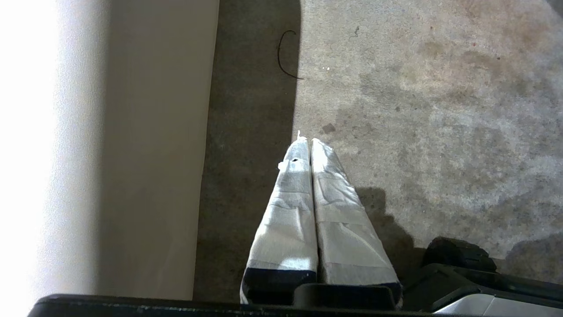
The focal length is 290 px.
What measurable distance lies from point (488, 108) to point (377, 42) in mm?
255

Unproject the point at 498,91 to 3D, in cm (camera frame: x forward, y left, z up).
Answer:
(55.4, -42.5, 14.2)

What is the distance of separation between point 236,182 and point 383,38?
0.400 m

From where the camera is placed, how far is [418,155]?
561 millimetres

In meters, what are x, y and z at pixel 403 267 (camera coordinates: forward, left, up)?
(0.576, -0.249, -0.211)

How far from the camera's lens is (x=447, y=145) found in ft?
1.838

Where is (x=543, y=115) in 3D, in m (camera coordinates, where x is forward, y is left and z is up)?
(0.557, -0.517, 0.097)

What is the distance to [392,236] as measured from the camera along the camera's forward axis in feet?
1.879

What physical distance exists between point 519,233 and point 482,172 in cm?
14.9

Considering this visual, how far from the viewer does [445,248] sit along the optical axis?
53.4 centimetres

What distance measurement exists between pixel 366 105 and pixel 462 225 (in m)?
0.312

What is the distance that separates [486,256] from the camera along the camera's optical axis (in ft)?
1.601

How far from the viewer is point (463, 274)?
14.57 inches

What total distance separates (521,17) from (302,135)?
480 mm

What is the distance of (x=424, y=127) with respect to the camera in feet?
1.830

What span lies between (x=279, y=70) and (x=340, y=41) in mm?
129

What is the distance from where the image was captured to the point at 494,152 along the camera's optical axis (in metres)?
0.562

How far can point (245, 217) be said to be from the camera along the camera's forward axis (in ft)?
1.863
